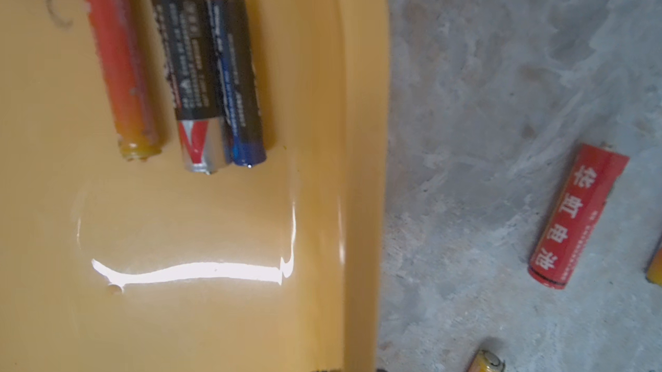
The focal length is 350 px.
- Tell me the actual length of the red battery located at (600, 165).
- 48 mm.
